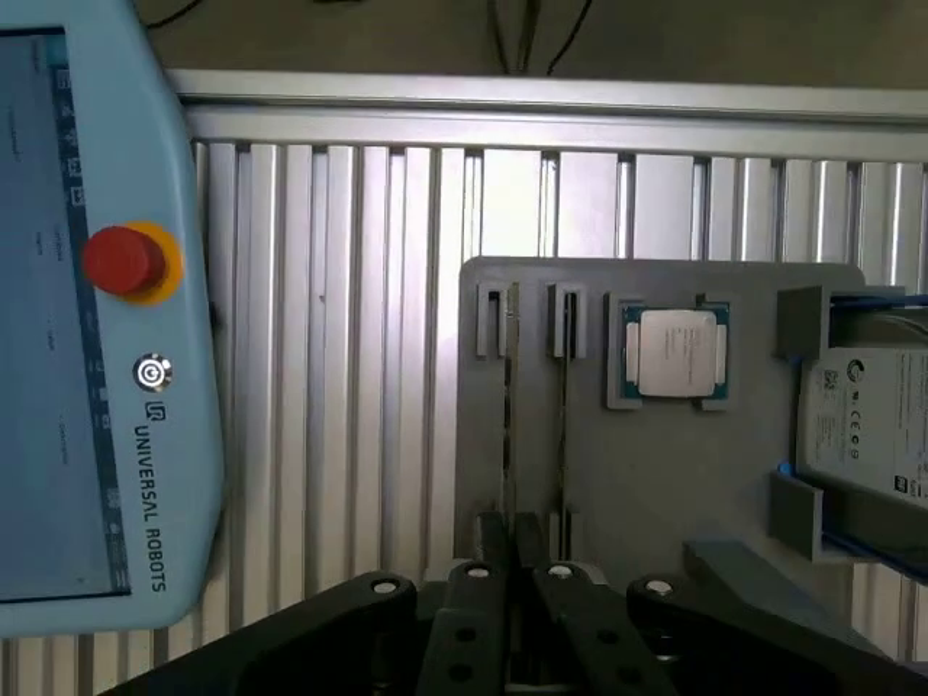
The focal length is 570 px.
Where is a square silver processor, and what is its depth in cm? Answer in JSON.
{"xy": [674, 347], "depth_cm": 27.5}
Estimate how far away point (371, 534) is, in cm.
29.9
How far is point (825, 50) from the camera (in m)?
1.141
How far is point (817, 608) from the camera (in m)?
0.212
